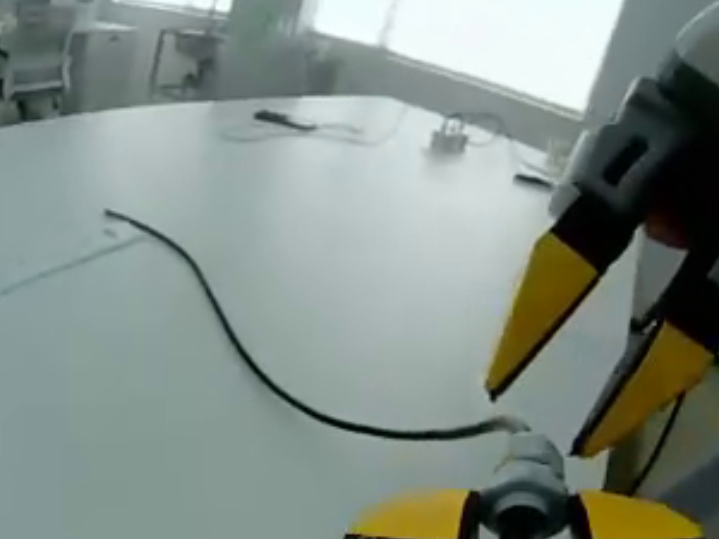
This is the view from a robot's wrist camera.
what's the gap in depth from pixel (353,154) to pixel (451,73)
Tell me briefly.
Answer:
Around 135.4 centimeters deeper.
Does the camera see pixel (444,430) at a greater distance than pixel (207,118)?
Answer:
No.
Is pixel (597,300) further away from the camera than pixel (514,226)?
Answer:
No.
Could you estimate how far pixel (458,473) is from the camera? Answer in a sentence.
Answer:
Pixel (458,473) sits about 36.7 centimeters away.
